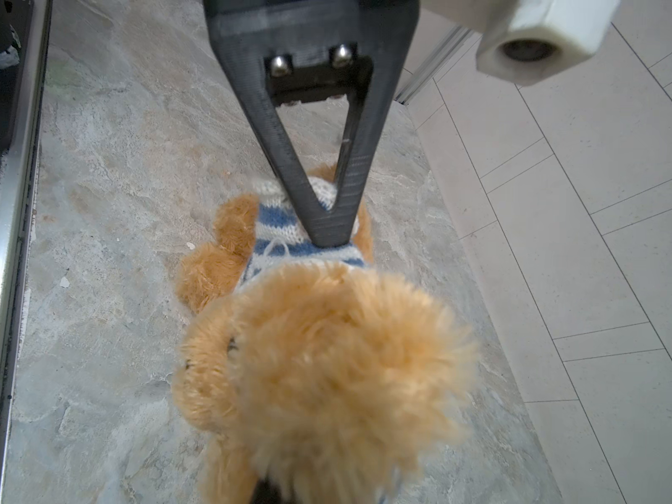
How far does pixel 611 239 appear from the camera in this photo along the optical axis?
0.535 metres

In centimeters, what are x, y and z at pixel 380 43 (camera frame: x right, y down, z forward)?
(1.4, -6.8, 10.7)

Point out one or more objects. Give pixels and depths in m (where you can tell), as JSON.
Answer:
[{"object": "striped shirt", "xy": [274, 223], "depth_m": 0.130}, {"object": "teddy bear", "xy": [322, 371]}]

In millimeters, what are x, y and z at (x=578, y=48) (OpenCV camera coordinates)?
(81, -64, 115)

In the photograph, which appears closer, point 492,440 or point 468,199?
point 492,440

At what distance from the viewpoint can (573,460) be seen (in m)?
0.534

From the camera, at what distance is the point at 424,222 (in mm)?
615

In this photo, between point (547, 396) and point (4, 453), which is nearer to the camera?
point (4, 453)

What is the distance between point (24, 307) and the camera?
184 millimetres

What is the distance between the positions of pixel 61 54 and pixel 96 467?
38.5 cm

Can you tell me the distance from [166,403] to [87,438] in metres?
0.056

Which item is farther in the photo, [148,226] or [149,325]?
[148,226]

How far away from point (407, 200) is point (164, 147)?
0.452 meters

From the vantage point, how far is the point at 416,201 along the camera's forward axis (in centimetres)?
62.9

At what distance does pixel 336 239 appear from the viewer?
0.429 feet

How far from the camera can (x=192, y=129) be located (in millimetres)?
349

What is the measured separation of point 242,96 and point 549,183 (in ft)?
2.142

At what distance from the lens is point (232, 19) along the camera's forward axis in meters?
0.095
